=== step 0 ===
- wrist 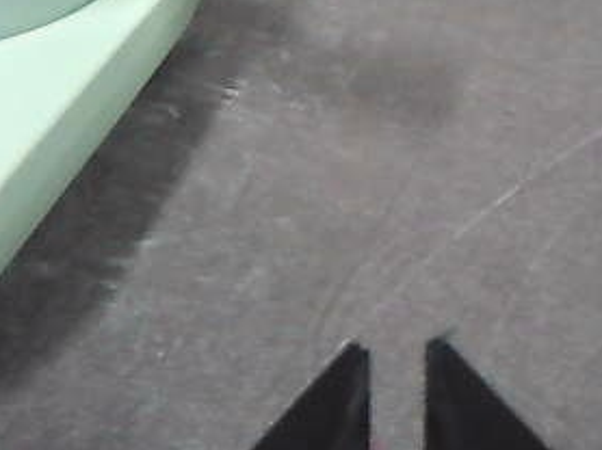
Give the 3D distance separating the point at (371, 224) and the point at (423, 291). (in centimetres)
Around 3.5 cm
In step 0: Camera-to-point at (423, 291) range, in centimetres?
Around 30.7 cm
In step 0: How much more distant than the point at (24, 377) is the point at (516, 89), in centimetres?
Around 13.7 cm
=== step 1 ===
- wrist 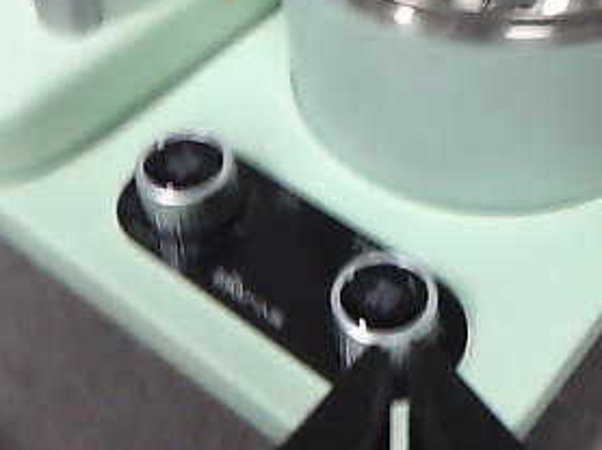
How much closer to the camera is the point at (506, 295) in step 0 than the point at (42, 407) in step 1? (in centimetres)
5.9 cm
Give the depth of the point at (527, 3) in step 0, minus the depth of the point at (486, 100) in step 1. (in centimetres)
18.6 cm
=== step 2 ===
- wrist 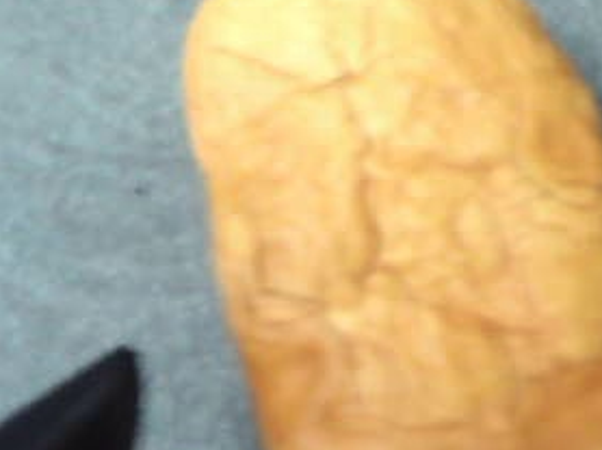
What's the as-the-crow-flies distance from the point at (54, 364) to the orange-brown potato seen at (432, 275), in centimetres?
Around 7.6 cm
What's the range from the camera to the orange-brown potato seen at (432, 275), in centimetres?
Around 10.5 cm
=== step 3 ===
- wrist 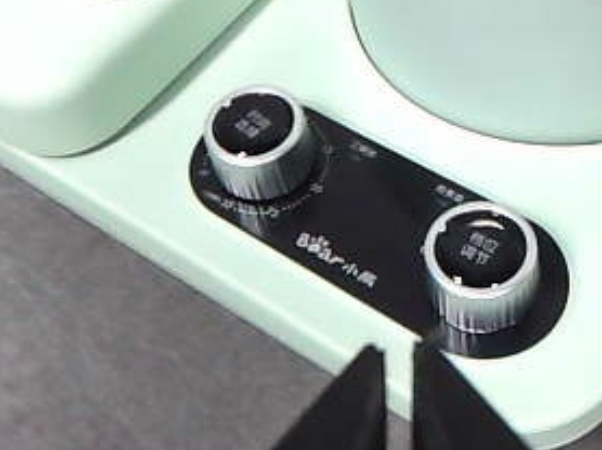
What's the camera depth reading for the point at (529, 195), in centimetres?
Around 30.6 cm
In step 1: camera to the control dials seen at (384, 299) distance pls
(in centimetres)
Around 29.5 cm
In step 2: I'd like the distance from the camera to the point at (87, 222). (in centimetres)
Around 16.3 cm
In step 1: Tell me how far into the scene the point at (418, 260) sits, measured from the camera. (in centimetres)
Around 32.6 cm
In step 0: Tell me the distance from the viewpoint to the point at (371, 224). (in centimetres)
Around 33.1 cm
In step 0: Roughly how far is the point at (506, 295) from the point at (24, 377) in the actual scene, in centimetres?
Around 14.3 cm
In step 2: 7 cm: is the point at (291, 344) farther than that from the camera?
Yes
